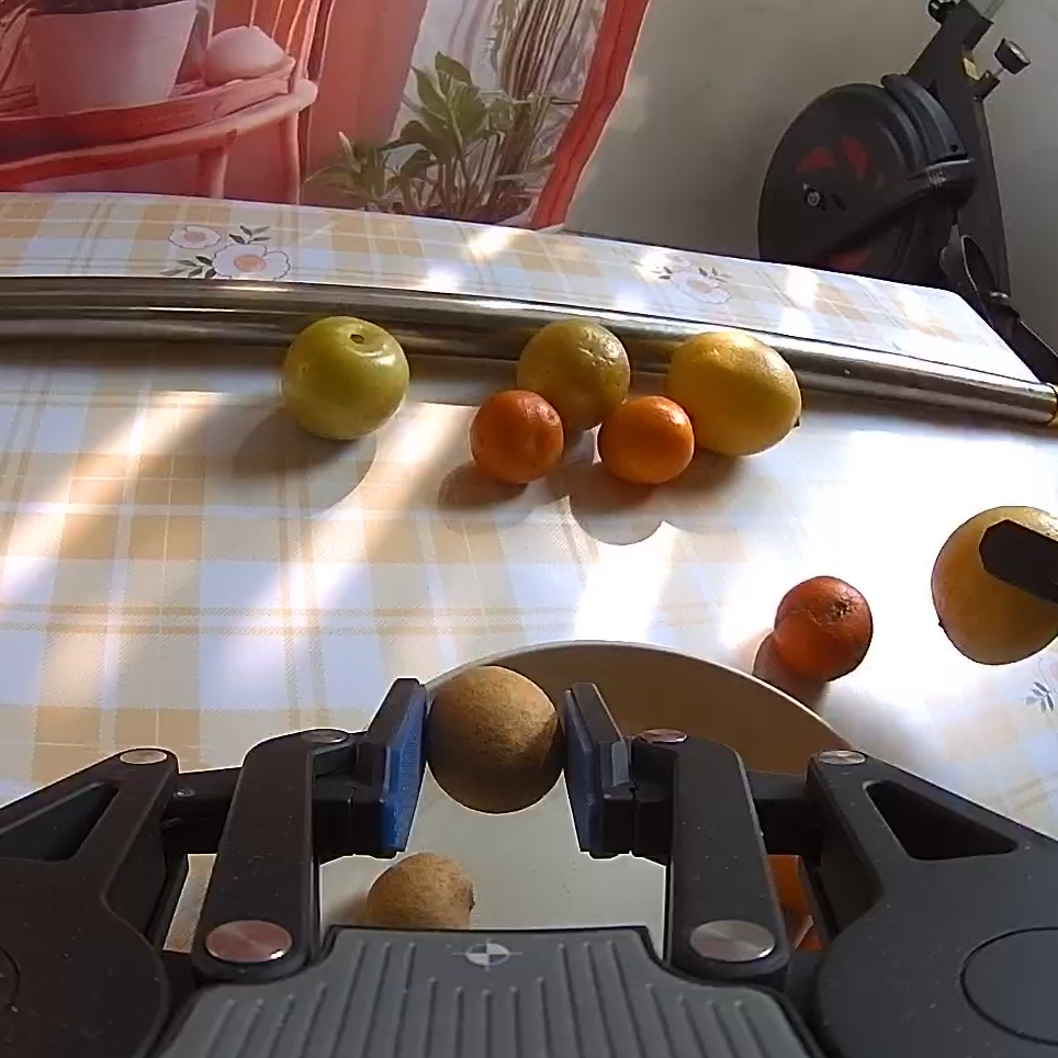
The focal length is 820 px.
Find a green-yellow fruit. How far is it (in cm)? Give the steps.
Pixel: (347, 379)
Opposite edges: (286, 351), (399, 407)
Apparent size = √((399 − 286)² + (407 − 351)²) = 126 px
Physical size ≈ 4.6 cm
Depth = focal length × physical size ÷ apparent size = 820 × 4.6 ÷ 126 = 29.9 cm
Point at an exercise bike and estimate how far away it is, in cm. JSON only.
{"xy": [945, 159], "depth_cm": 100.3}
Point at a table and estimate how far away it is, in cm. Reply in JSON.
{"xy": [67, 554], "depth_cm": 24.3}
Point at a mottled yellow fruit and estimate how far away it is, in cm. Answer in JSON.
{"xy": [574, 375], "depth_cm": 31.9}
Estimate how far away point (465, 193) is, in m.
0.921
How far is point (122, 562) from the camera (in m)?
0.247
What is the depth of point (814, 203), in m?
1.277
